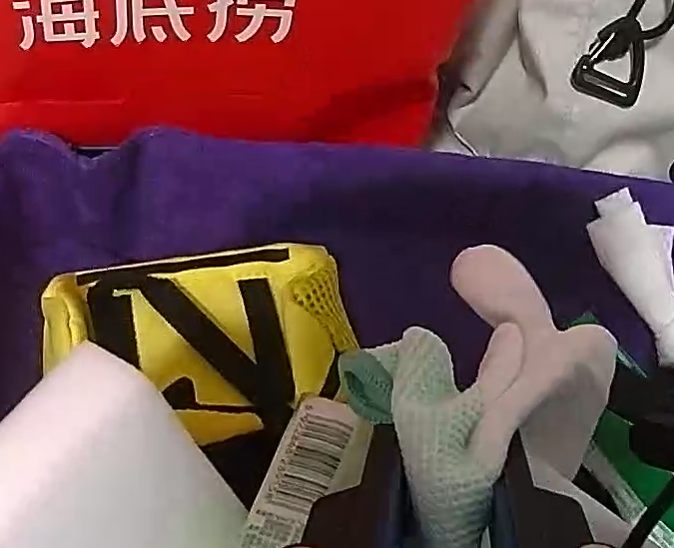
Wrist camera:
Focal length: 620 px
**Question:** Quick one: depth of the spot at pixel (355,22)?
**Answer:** approximately 19.8 cm

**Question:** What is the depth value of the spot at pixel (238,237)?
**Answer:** approximately 22.7 cm

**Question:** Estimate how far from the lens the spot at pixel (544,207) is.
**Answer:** approximately 25.4 cm

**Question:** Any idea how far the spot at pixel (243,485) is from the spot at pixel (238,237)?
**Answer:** approximately 9.0 cm

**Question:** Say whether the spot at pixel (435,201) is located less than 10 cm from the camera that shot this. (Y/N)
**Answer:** N

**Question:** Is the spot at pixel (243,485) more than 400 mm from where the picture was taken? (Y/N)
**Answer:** N

